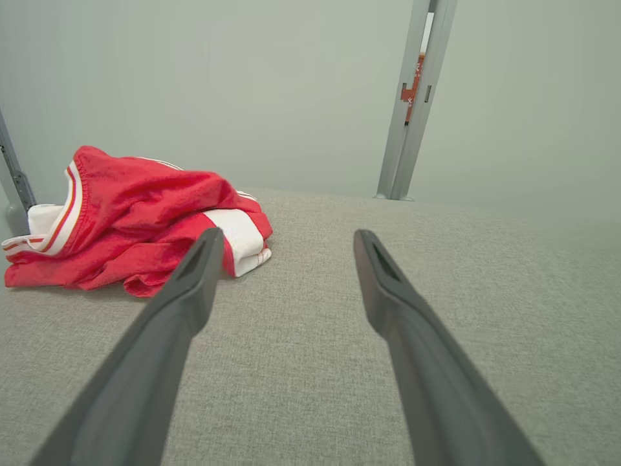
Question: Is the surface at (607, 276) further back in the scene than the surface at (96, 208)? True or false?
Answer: True.

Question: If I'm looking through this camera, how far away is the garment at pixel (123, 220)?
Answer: About 264 millimeters.

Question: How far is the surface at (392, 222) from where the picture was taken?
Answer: About 414 millimeters.

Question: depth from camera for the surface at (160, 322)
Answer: About 69 millimeters.

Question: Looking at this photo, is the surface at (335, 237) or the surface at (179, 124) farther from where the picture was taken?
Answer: The surface at (179, 124).

